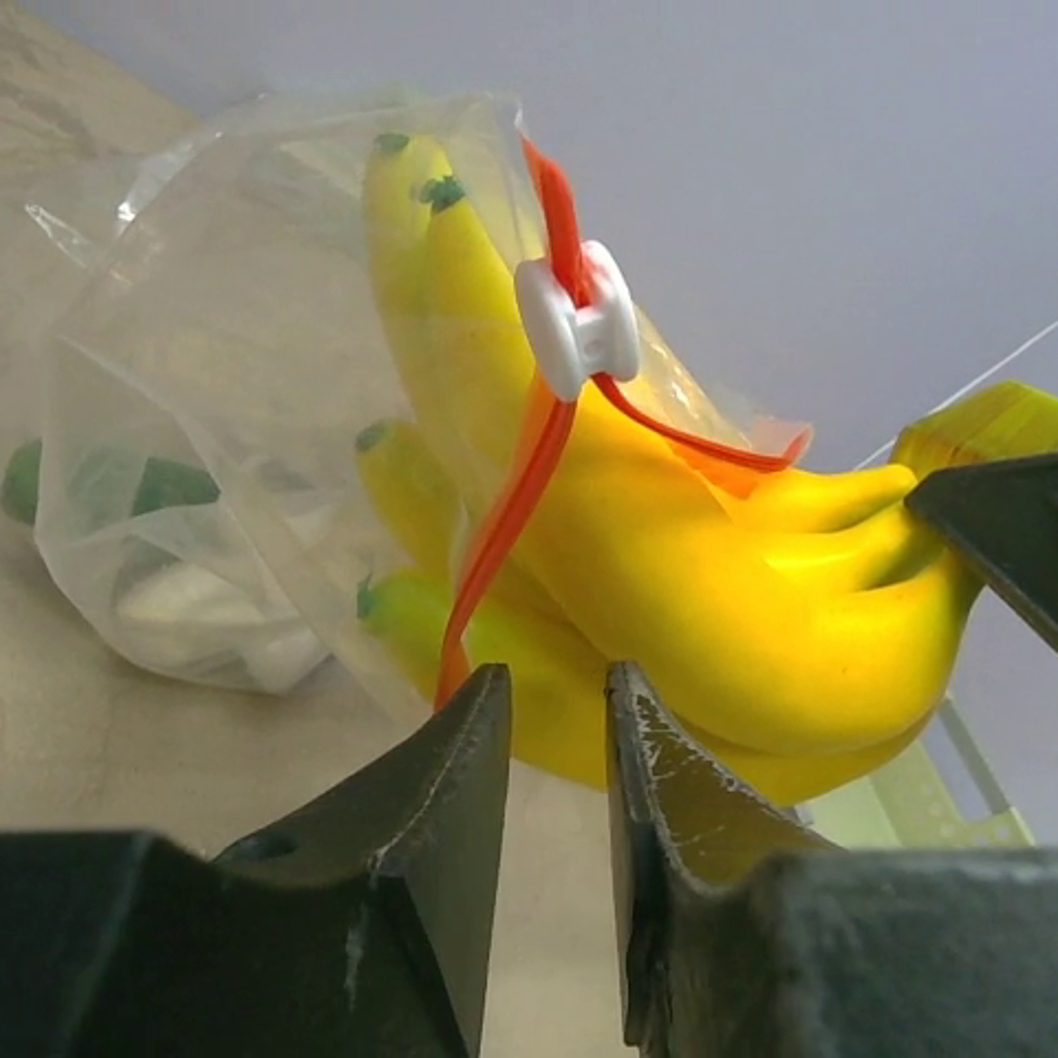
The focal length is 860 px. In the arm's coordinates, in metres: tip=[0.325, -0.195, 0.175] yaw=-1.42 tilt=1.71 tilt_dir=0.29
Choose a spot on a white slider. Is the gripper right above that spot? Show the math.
White slider: pixel (580, 342)
Going straight down, the gripper lands at: (130, 1008)
Gap right in the picture ≈ -0.041 m, after correcting for the viewing angle (in raw pixels, the point is right of the landing spot)
Gap up in the picture ≈ -0.007 m, after correcting for the viewing angle (in raw pixels, the point is above the landing spot)
Picture right, in the arm's axes = (cos(yaw), sin(yaw)) = (cos(-1.42), sin(-1.42)) = (0.150, -0.989)
Picture up, in the arm's axes = (-sin(yaw), cos(yaw)) = (0.989, 0.150)
Move = gap right × picture right + gap up × picture up = -0.041 × (0.150, -0.989) + (-0.007) × (0.989, 0.150) = (-0.013, 0.039) m
New position = tip + move = (0.325, -0.195) + (-0.013, 0.039) = (0.312, -0.156) m
Length of the move = √((-0.013)² + 0.039²) = 0.041 m
Lined up (within 0.02 m)? 0.041 ≥ 0.02, so no
